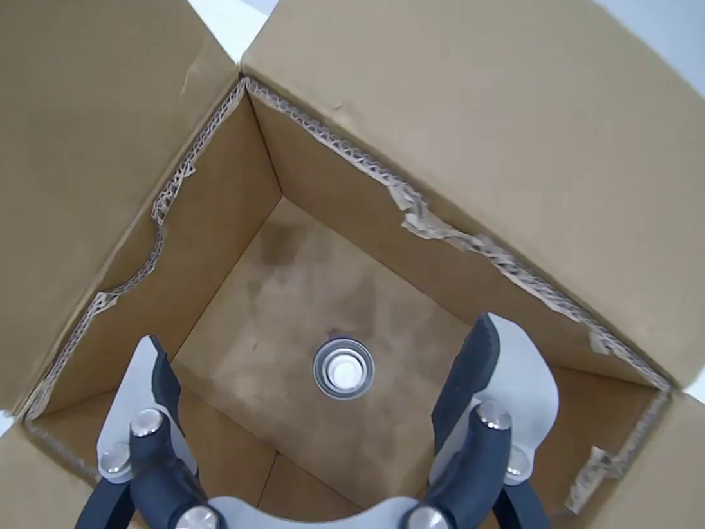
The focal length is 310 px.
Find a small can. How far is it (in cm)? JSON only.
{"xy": [343, 361], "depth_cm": 30.2}
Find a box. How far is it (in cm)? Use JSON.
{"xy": [421, 152], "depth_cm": 16.3}
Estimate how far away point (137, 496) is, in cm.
6.5
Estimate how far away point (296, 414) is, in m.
0.315
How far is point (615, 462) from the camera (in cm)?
16.8
